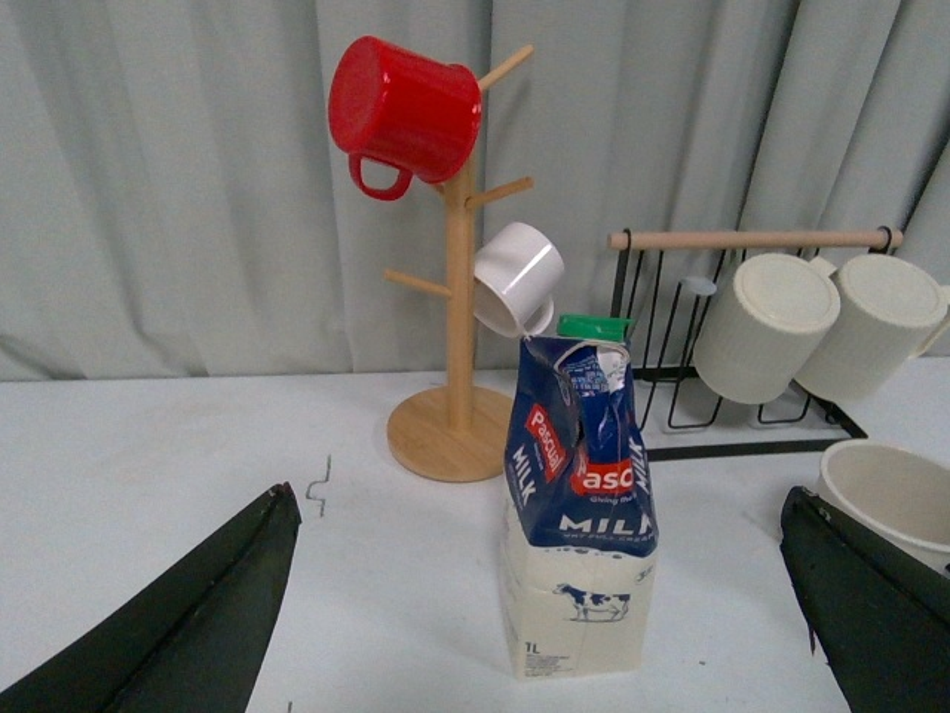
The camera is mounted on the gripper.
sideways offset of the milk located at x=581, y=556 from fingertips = Right: 4.1 cm
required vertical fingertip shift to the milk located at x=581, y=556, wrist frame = Down: 14.8 cm
